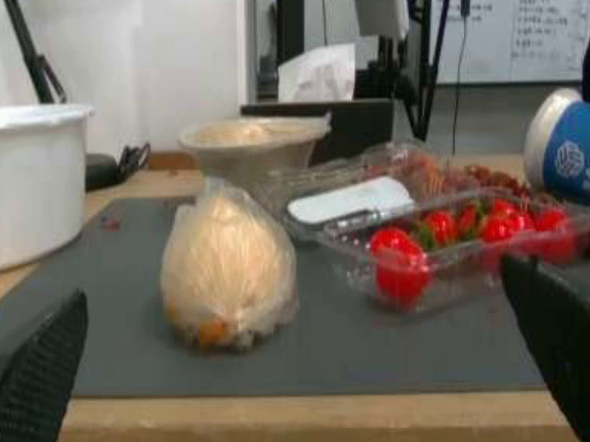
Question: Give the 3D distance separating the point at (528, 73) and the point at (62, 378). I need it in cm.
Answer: 288.0 cm

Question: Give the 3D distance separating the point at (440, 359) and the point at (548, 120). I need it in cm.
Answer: 38.3 cm

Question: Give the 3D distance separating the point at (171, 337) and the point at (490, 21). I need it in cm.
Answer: 263.2 cm

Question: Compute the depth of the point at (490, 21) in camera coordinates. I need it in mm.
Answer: 2582 mm

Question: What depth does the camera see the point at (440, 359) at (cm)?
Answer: 27.0 cm

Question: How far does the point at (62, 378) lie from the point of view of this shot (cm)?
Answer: 10.1 cm

